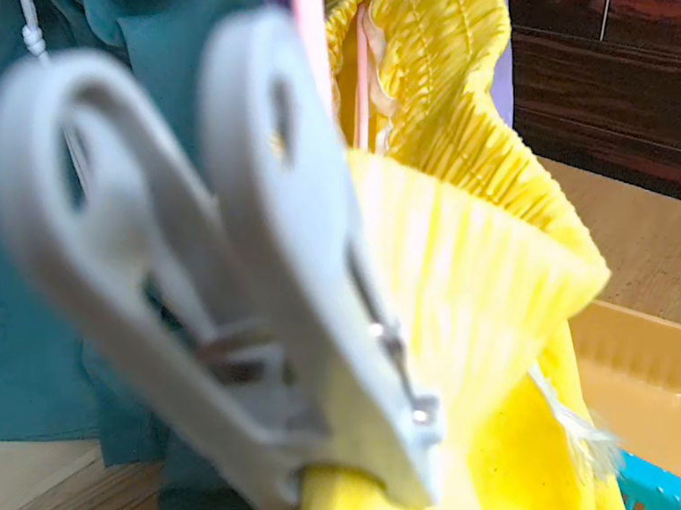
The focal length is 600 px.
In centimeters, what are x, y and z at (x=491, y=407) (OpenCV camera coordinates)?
(2.2, 2.1, 8.6)

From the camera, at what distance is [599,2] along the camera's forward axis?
744 mm

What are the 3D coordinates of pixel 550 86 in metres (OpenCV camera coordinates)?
(0.295, -0.220, 0.840)

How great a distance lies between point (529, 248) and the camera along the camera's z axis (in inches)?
3.46

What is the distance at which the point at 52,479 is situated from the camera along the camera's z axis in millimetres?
496

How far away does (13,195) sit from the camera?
5.3 centimetres

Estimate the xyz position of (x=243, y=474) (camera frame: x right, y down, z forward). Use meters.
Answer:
(-0.012, 0.025, 0.072)

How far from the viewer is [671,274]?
2.103ft

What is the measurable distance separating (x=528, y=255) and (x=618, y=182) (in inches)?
30.55

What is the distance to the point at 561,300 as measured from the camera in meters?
0.090

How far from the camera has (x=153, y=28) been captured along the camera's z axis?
27.4 cm

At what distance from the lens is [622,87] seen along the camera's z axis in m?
0.774

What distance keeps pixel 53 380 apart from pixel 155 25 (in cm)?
36.4

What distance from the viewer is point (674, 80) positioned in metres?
0.728
